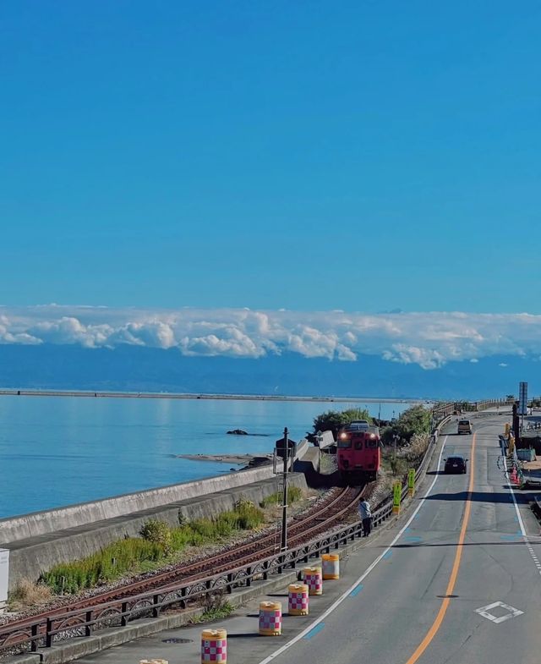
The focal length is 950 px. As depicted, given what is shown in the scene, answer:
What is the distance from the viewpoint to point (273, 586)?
23547 mm

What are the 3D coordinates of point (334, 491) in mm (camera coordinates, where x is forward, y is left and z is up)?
(56281, -3800, -9463)

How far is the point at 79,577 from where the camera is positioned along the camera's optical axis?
90.1ft

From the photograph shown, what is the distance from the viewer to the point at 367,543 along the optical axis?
3325 cm

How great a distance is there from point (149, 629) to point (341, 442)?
3929 centimetres

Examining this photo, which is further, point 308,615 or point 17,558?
point 17,558

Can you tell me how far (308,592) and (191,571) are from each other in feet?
34.4

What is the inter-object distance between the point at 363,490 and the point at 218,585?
111 ft

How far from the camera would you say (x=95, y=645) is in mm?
16484

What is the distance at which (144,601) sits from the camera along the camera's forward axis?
23.3m

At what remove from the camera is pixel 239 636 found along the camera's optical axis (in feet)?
58.4

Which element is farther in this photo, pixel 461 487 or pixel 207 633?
pixel 461 487

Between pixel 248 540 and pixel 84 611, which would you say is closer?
pixel 84 611

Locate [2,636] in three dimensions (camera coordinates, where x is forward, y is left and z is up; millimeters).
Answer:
(18844, 5334, -6067)

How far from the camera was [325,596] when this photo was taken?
22.5 metres

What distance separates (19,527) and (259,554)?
8.48m

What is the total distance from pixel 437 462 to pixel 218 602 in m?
52.0

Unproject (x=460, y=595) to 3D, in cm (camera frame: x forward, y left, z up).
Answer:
(2273, -456, -634)

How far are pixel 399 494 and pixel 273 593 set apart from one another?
64.1 ft

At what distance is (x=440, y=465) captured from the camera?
68.3 meters

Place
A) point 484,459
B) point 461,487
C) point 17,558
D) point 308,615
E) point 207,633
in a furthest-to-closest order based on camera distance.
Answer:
point 484,459 > point 461,487 > point 17,558 > point 308,615 > point 207,633

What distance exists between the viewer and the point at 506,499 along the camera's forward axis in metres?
50.1

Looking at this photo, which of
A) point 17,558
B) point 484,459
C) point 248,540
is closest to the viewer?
point 17,558
